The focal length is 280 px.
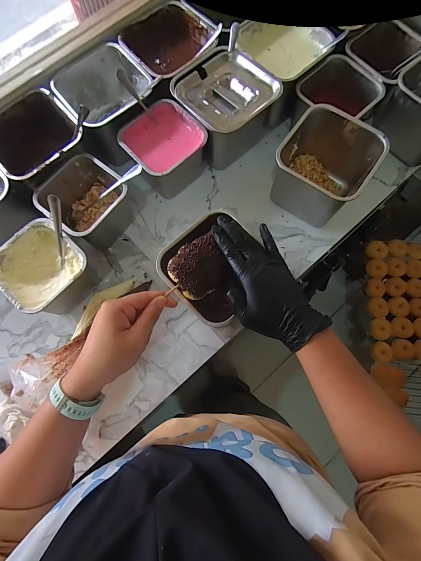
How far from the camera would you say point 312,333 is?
305 mm

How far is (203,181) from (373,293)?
793mm

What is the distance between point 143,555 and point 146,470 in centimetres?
5.8

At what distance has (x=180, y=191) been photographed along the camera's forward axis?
0.54 meters

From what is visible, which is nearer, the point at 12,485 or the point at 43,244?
the point at 12,485

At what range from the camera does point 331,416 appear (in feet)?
1.00

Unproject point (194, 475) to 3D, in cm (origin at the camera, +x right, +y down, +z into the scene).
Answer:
(-1.1, 13.4, 18.3)

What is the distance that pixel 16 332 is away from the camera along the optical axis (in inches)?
18.63

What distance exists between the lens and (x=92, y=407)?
0.28 m

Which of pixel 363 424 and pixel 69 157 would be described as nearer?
pixel 363 424

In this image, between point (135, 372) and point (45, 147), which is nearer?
point (135, 372)

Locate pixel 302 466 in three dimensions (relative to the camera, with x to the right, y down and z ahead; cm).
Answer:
(7.5, 15.1, 21.8)

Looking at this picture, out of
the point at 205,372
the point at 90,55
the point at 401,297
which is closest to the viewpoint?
the point at 90,55

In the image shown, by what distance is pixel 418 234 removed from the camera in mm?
1441

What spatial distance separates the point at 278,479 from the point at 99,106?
0.67 meters

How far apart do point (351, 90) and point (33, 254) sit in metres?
0.60

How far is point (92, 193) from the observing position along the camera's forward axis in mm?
521

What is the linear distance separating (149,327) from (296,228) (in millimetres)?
348

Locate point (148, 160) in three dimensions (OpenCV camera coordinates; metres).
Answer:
(-0.102, -0.194, 0.478)

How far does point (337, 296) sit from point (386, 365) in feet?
1.64

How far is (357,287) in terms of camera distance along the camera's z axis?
136.3 cm

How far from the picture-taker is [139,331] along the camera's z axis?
11.24 inches

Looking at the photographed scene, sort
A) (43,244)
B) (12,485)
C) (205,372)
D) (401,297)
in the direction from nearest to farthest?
(12,485) → (43,244) → (401,297) → (205,372)
